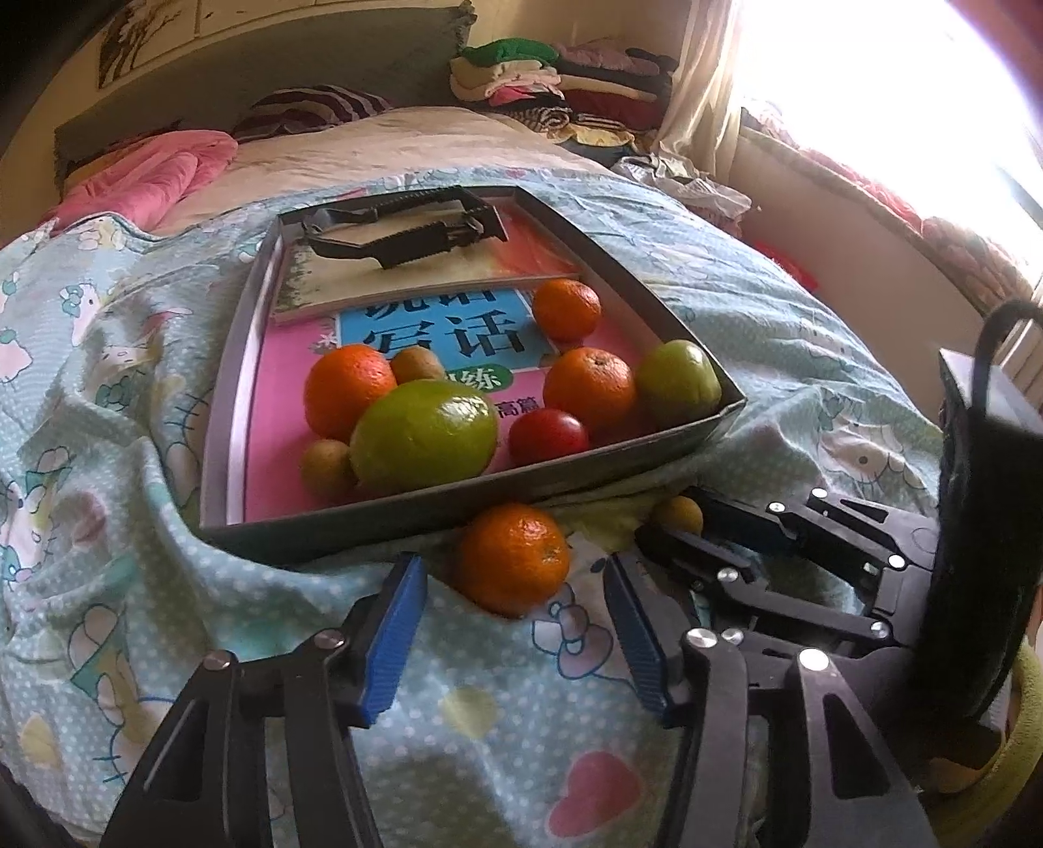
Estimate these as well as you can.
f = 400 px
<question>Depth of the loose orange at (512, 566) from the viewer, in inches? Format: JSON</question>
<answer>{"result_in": 4.8}</answer>
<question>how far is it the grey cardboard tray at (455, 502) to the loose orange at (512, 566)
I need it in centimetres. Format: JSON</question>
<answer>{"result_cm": 2.7}</answer>
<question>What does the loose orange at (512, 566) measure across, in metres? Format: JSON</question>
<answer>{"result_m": 0.037}</answer>
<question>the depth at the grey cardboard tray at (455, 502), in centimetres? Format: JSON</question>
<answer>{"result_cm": 12.7}</answer>
